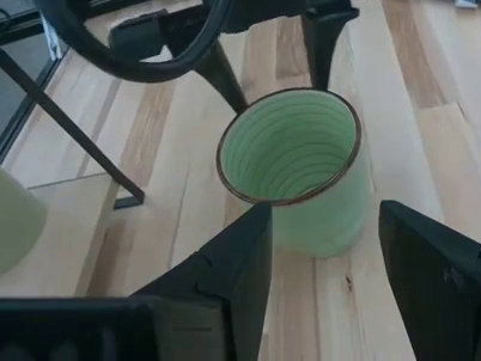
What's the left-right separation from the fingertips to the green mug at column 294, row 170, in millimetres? 6 mm to the left
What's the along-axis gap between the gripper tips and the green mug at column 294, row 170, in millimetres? 178 mm
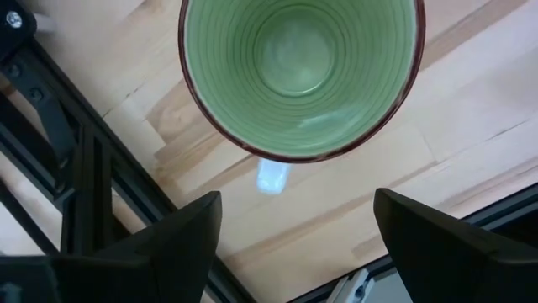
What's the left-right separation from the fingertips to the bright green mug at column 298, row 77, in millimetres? 9 mm to the right
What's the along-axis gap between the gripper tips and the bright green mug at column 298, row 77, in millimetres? 102 mm
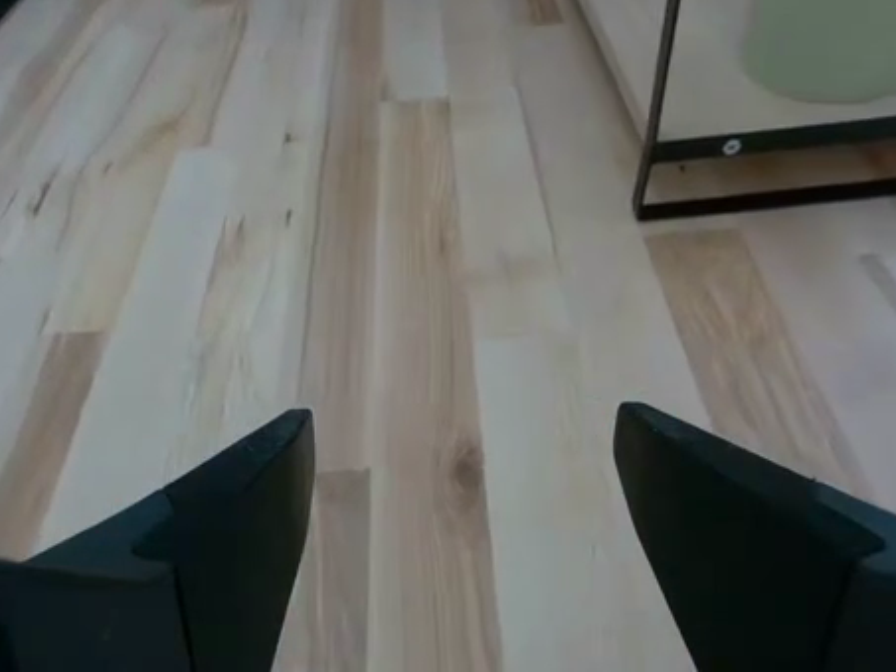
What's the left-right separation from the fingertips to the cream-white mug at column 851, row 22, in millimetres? 178 mm to the right
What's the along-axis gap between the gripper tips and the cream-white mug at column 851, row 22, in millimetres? 197 mm
